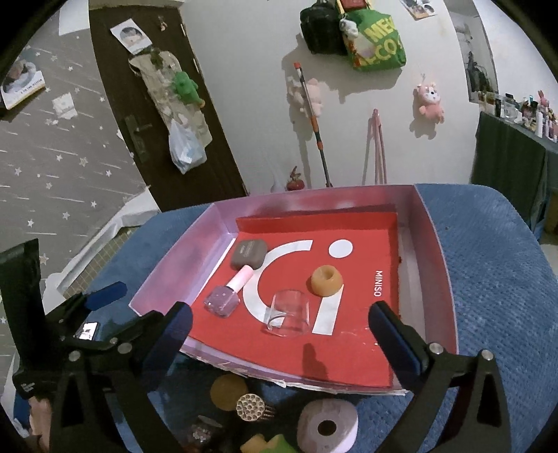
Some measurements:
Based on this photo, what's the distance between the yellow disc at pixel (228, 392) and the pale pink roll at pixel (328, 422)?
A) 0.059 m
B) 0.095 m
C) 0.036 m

B)

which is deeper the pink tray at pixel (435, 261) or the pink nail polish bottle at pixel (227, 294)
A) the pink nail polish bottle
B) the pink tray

A)

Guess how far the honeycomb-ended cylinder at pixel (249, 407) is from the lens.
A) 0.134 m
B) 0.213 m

A)

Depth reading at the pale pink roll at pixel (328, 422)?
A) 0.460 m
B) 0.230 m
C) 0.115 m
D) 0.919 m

C)

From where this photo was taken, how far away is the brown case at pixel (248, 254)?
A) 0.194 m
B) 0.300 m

B)

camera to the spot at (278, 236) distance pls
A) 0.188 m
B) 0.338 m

B)

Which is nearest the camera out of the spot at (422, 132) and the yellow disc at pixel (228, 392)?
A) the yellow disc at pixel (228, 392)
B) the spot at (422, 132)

A)

